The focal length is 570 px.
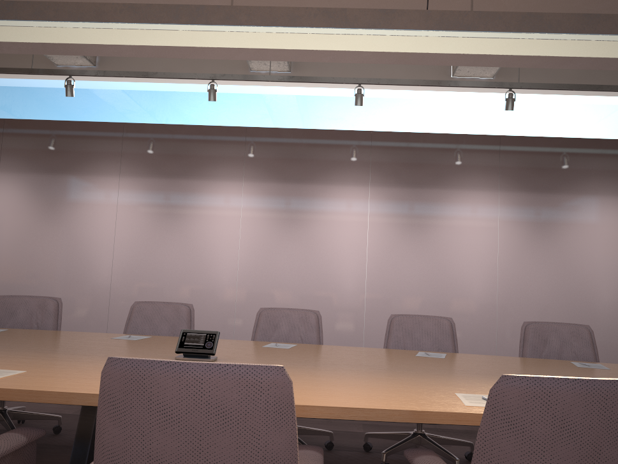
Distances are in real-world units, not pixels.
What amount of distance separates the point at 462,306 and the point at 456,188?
1407mm

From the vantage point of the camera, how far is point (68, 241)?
7.04 m

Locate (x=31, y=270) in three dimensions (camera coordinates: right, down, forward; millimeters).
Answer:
(-3431, 481, 7033)

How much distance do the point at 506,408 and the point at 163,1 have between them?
368 centimetres

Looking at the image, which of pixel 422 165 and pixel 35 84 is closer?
pixel 422 165

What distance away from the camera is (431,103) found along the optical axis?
7264 millimetres

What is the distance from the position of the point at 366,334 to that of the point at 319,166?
2099 mm

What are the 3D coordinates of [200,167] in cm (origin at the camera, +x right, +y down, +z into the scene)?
(-135, -80, 703)

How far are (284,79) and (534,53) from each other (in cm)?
321

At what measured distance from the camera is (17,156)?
23.6 ft

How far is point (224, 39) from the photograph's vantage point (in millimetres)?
2957

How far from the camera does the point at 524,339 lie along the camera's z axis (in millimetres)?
4009

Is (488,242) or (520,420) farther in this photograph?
(488,242)

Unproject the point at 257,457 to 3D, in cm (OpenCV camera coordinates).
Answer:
(-13, 56, 140)

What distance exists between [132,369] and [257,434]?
345 millimetres

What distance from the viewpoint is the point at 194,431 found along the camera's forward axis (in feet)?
4.51

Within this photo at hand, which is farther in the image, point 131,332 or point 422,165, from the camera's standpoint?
point 422,165

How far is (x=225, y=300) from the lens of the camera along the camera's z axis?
6.86m

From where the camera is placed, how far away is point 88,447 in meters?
2.09

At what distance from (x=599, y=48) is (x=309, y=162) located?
437cm

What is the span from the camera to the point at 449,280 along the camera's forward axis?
672cm

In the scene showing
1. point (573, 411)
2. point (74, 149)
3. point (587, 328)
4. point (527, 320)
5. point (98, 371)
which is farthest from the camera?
point (74, 149)

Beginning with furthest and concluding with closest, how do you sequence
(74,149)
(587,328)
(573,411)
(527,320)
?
(74,149) → (527,320) → (587,328) → (573,411)
